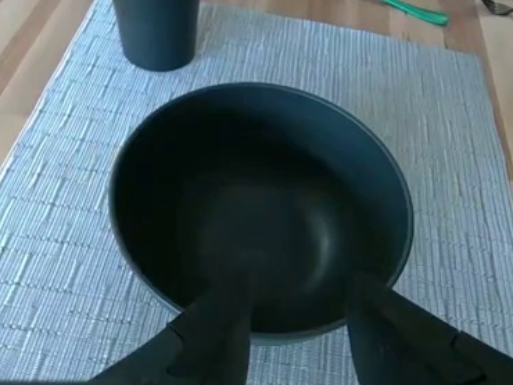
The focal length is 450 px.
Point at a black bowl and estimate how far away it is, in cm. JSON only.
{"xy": [258, 179], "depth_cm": 29.6}
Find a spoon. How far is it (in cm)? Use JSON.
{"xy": [412, 10], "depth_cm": 47.0}
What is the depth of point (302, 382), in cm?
25.6
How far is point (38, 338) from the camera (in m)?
0.248
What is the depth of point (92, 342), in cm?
25.0
